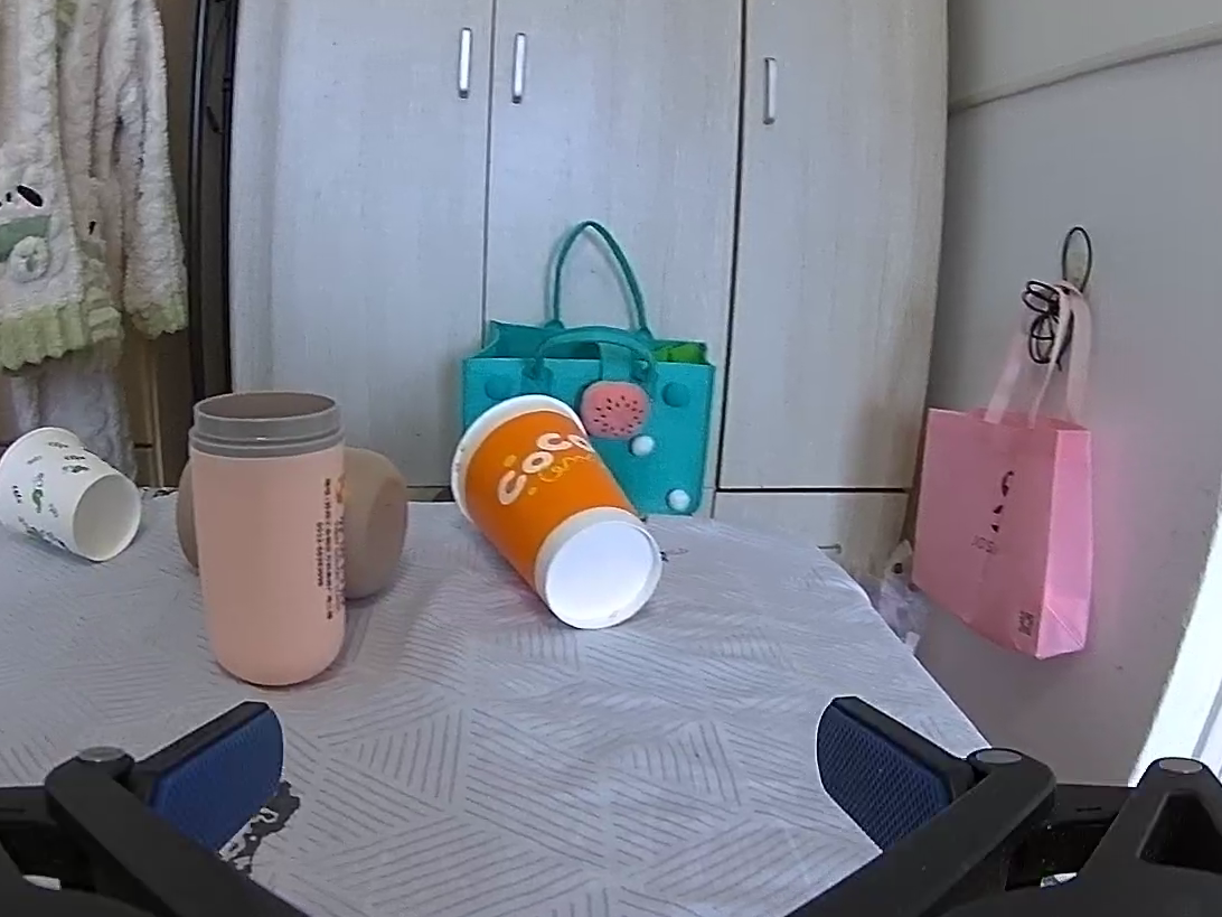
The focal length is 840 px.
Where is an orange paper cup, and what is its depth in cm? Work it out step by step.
Pixel: (527, 474)
Edges: (498, 550), (614, 479)
Apparent size = √((614 − 498)² + (550 − 479)²) = 136 px
True size ≈ 7.1 cm
Depth = focal length × true size / apparent size = 840 × 7.1 / 136 = 43.9 cm
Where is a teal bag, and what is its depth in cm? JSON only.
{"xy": [639, 393], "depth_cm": 95.0}
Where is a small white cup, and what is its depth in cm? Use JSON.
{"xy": [55, 494], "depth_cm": 41.4}
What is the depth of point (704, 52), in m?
1.027
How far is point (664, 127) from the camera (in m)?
1.059
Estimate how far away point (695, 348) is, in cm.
107.4
